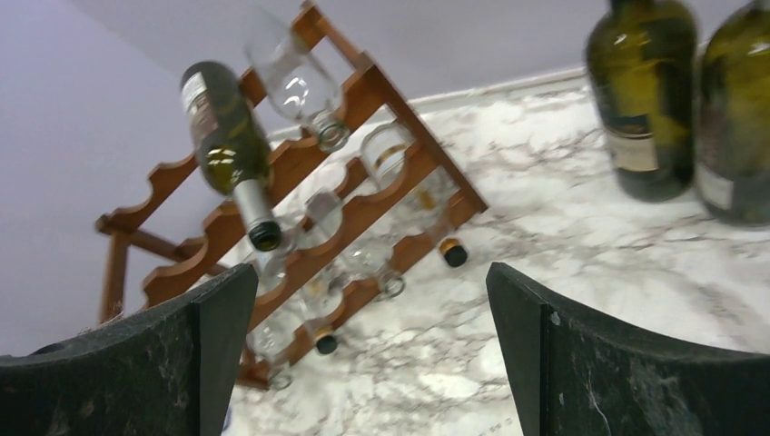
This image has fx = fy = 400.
tool tip to the wine bottle seen at x=734, y=140 along axis	14.0 centimeters
the wine bottle seen at x=734, y=140 L/R	right
